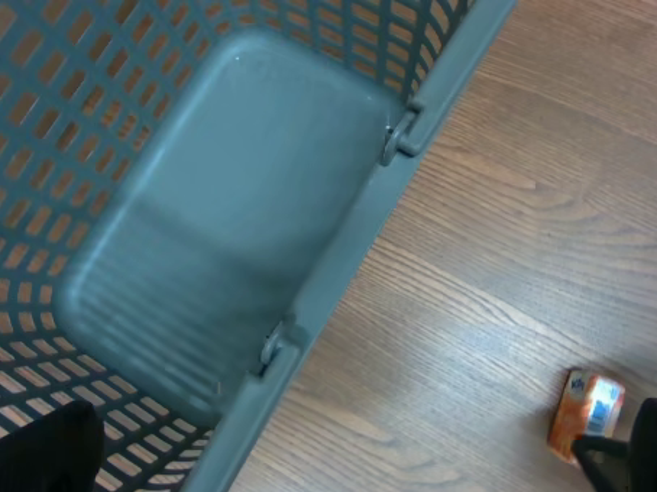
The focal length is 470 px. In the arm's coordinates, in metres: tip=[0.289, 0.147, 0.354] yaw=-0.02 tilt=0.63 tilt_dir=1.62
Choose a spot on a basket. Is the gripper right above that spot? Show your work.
Basket: at (155, 152)
Going straight down, the gripper lands at: (369, 362)
Offset right in the image ≈ -0.214 m
Offset up in the image ≈ 0.205 m
Image right, in the arm's axes = (cos(yaw), sin(yaw)) = (cos(-0.02), sin(-0.02)) = (1.000, -0.020)
Image up, in the arm's axes = (-sin(yaw), cos(yaw)) = (0.020, 1.000)
Move = offset right × image right + offset up × image up = -0.214 × (1.000, -0.020) + 0.205 × (0.020, 1.000) = (-0.210, 0.209) m
Goal = tip + move = (0.289, 0.147) + (-0.210, 0.209) = (0.079, 0.356) m
Distance to move = √((-0.210)² + 0.209²) = 0.296 m
Lined up (within 0.02 m)? 0.296 ≥ 0.02, so no
